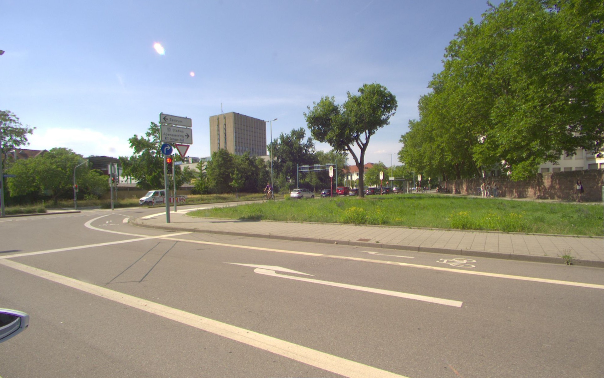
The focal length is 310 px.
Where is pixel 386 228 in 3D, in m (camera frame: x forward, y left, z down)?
(11.27, -3.06, 1.20)

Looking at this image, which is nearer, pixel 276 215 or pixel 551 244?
pixel 551 244

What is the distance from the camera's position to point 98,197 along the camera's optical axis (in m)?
53.0

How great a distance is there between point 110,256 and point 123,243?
2.35m

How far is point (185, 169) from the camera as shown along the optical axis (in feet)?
205

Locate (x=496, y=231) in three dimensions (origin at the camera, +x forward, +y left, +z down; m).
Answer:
(9.76, -6.15, 1.11)

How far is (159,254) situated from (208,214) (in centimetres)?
965

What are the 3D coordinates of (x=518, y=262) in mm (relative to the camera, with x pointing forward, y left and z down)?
(6791, -4747, 1436)

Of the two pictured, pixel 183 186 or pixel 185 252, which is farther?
pixel 183 186

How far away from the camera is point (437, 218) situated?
12.4 meters

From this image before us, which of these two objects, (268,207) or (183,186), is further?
(183,186)

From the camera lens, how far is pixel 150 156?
177ft

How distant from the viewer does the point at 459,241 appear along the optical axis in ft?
28.6

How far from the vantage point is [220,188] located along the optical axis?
72.0m

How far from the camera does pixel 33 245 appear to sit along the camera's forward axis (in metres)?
9.72

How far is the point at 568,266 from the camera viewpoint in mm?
6480

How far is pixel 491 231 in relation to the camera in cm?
984

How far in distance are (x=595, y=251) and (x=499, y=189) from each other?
3267cm

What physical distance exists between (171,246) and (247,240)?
7.72ft

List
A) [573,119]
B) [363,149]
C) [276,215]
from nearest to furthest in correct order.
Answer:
[276,215], [573,119], [363,149]

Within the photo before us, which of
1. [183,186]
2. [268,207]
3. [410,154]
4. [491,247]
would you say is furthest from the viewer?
[183,186]

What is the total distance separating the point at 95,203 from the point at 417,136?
4822 centimetres

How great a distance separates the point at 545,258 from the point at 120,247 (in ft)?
35.7
